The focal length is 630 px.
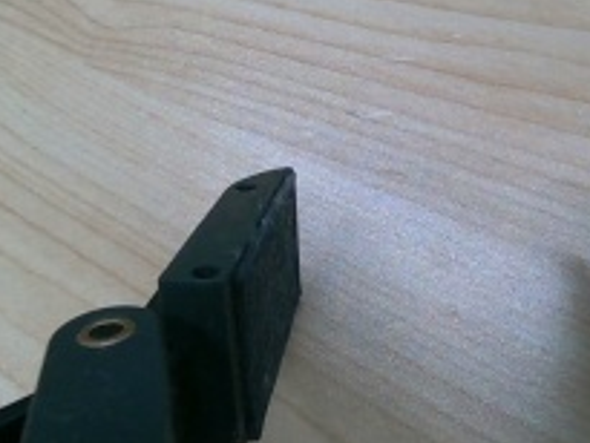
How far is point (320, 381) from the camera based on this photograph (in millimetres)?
102

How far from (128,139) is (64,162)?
0.49 inches

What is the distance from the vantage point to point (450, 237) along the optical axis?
10.9cm

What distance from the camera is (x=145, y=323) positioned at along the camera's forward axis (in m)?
0.066

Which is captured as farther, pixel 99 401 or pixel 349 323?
pixel 349 323

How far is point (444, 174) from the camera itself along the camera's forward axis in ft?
0.378

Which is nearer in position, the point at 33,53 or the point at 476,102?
the point at 476,102

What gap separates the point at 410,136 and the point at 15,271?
75mm

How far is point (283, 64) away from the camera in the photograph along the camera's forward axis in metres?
0.133

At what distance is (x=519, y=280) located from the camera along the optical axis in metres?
0.104

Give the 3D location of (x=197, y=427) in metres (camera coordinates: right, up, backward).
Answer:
(-0.010, -0.022, -0.071)

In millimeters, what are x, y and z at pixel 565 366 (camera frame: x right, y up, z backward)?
(43, -24, -96)

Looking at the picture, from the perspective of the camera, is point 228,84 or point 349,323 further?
point 228,84

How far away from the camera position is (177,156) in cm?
12.6

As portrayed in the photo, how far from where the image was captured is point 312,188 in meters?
0.118

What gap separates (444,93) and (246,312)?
7.5 cm

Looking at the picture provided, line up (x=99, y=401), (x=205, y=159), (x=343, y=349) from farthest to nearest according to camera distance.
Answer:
(x=205, y=159)
(x=343, y=349)
(x=99, y=401)

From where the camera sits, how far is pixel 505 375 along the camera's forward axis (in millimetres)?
97

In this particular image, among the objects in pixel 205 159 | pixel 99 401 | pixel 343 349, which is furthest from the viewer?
pixel 205 159

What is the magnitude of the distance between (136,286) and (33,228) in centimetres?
2.4

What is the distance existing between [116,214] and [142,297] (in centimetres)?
1.8

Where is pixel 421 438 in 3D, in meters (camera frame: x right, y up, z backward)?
(0.019, -0.033, -0.095)

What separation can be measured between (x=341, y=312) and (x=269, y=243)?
31 mm
